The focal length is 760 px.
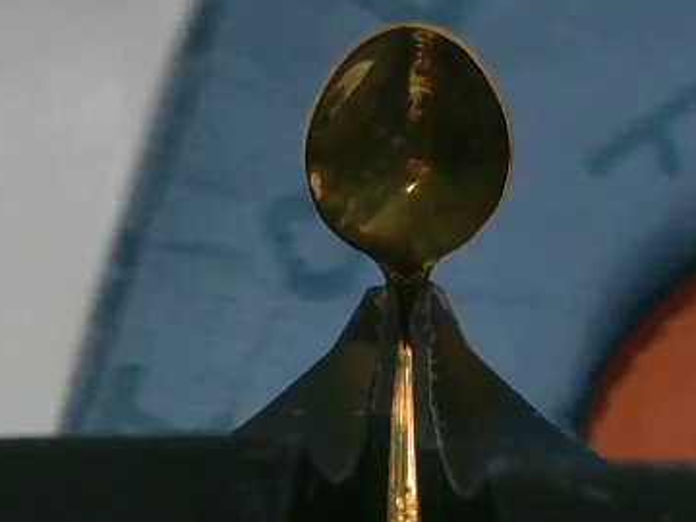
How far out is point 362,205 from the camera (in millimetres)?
132

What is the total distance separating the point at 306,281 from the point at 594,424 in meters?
0.15

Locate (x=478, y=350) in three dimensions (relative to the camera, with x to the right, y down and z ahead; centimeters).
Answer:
(5.1, 3.5, 29.7)

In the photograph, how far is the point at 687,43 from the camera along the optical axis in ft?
0.83

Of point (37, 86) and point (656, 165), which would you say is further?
point (656, 165)

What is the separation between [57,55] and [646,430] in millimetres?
291

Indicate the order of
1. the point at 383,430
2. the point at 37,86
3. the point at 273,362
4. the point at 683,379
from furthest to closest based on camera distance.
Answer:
1. the point at 683,379
2. the point at 273,362
3. the point at 37,86
4. the point at 383,430

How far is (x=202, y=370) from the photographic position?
0.27m

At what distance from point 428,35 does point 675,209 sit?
20.6 centimetres

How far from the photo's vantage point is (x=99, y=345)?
251mm

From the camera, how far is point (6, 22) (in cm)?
19.6

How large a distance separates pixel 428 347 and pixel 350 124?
42 millimetres

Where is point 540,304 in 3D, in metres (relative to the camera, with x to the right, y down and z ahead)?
(0.076, 0.017, 0.294)

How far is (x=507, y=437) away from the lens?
3.4 centimetres

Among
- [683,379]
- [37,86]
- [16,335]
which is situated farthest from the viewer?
[683,379]

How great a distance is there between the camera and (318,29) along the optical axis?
0.712 feet

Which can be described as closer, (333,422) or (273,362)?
(333,422)

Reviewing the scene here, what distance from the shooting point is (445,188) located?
13.0 centimetres

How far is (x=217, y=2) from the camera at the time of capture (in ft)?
0.68

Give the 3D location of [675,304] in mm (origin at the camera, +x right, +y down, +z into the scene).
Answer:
(128, 17, 288)

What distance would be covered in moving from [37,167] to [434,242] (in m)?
0.14

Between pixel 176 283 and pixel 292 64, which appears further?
pixel 176 283

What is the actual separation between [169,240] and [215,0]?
0.07 meters
